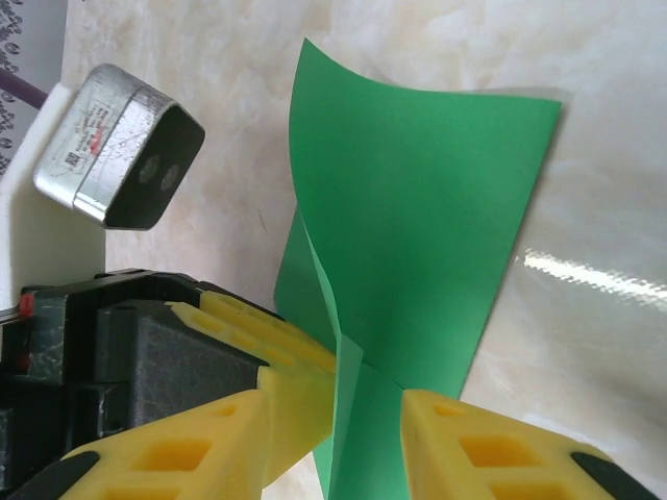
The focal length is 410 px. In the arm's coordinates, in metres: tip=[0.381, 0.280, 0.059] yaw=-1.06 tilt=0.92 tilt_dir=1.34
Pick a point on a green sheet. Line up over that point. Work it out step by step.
Green sheet: pixel (415, 179)
Where the gripper would land: (440, 380)
Gap right in the image ≈ -0.005 m
Gap up in the image ≈ 0.065 m
Image right, in the arm's axes = (cos(yaw), sin(yaw)) = (cos(-1.06), sin(-1.06)) = (0.489, -0.872)
Image up, in the arm's axes = (-sin(yaw), cos(yaw)) = (0.872, 0.489)
Move = gap right × image right + gap up × image up = -0.005 × (0.489, -0.872) + 0.065 × (0.872, 0.489) = (0.054, 0.036) m
Target = tip + move = (0.381, 0.280) + (0.054, 0.036) = (0.435, 0.316) m
Distance to move = √(0.054² + 0.036²) = 0.065 m
Already lined up (within 0.02 m)? 0.065 ≥ 0.02, so no
